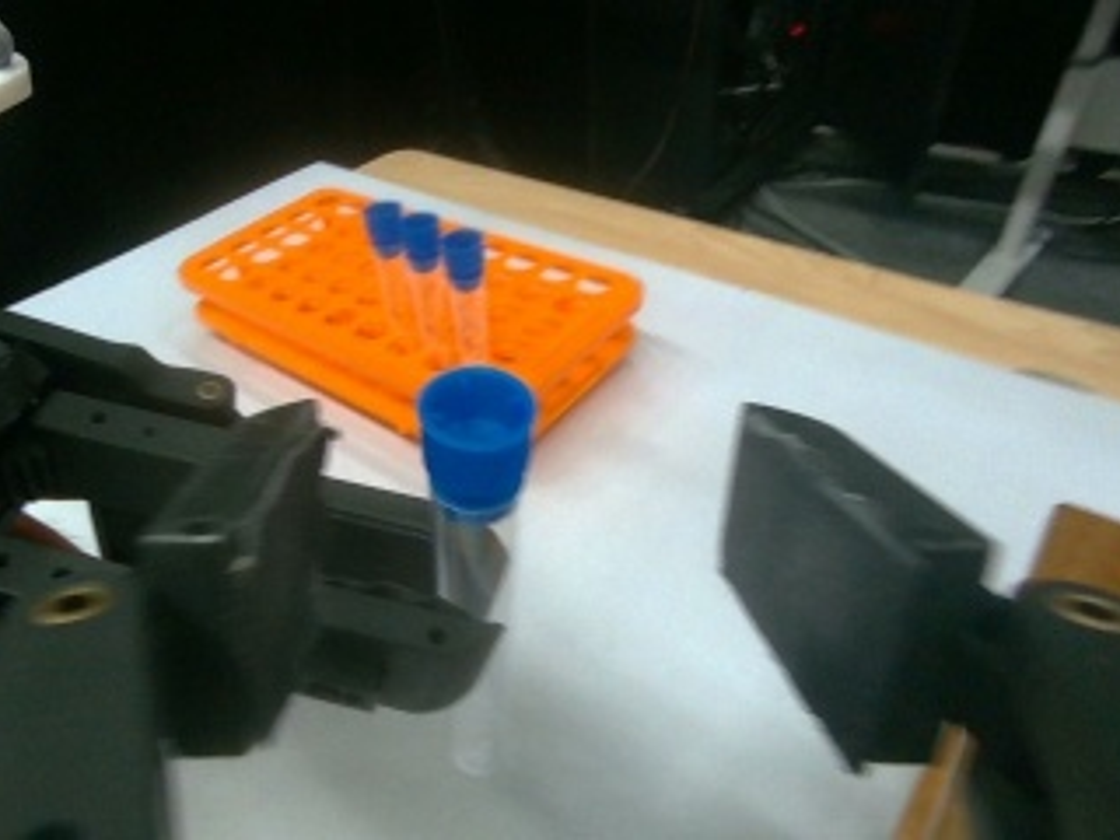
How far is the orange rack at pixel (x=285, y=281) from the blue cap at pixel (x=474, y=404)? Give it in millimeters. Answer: Approximately 331 millimeters.
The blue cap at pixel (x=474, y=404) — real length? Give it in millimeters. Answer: Around 20 millimeters long.
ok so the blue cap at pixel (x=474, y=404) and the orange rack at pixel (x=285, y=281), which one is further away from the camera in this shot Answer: Probably the orange rack.
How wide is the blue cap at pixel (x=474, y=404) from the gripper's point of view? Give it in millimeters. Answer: I'd say 14 millimeters.
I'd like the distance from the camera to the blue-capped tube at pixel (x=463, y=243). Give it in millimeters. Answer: Around 284 millimeters.
